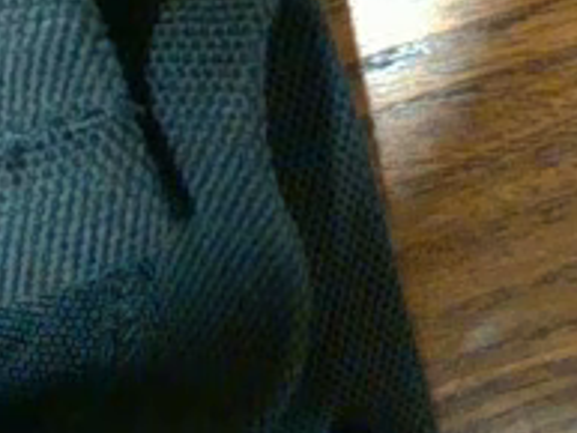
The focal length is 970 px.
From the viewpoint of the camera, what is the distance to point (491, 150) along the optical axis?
86 mm

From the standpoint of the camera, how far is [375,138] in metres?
0.09

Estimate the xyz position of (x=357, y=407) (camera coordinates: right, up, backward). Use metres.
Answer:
(0.006, -0.017, -0.091)

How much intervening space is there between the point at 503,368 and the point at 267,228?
0.03m

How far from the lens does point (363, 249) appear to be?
0.09m

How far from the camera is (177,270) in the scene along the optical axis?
0.263 ft

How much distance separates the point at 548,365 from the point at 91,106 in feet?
0.17

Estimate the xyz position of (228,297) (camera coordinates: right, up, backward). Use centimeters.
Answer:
(-0.5, -0.7, -8.1)

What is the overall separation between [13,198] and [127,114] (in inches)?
0.43

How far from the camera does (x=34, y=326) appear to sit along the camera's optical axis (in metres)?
0.09

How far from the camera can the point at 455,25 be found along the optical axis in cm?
8.2

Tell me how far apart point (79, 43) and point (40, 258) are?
17 mm

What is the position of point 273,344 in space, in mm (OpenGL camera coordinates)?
(-1, -11, -82)

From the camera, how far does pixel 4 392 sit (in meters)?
0.09

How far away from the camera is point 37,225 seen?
7.2 cm

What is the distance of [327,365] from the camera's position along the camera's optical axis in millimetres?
89
